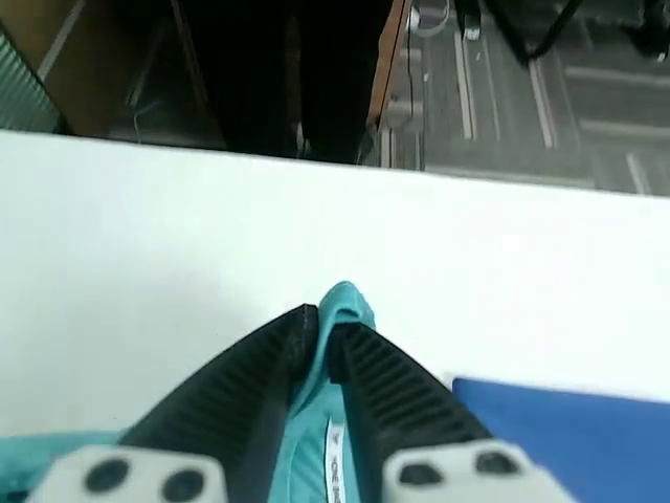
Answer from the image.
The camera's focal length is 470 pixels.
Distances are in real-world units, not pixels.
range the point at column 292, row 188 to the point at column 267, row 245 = 5 centimeters.
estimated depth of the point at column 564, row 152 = 135 centimeters.
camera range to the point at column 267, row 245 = 33 centimeters.
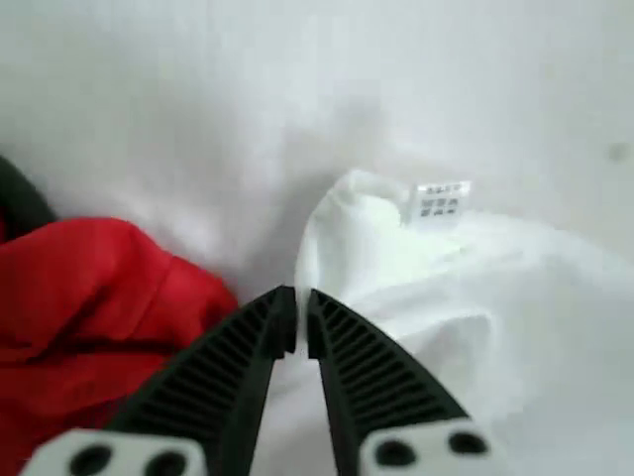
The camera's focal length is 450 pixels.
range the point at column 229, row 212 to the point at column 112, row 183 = 4 centimeters.
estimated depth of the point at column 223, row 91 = 13 centimeters.
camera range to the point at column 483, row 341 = 17 centimeters.
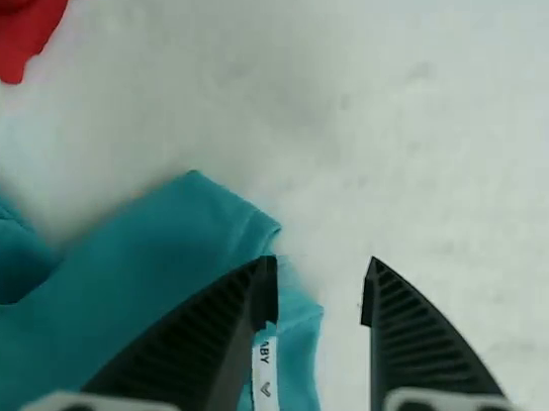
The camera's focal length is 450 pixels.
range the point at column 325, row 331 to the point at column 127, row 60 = 13 centimeters.
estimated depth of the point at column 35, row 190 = 18 centimeters.
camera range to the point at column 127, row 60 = 17 centimeters.
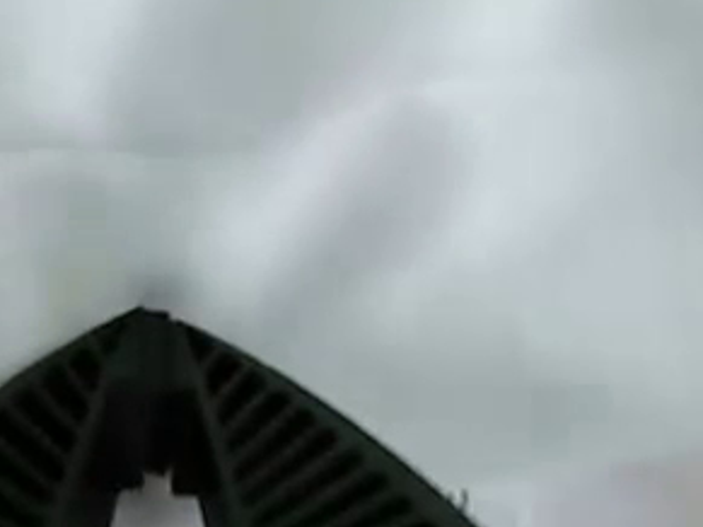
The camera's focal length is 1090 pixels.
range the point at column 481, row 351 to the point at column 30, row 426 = 5 centimeters.
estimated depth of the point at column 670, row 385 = 13 centimeters.
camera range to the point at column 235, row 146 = 12 centimeters.
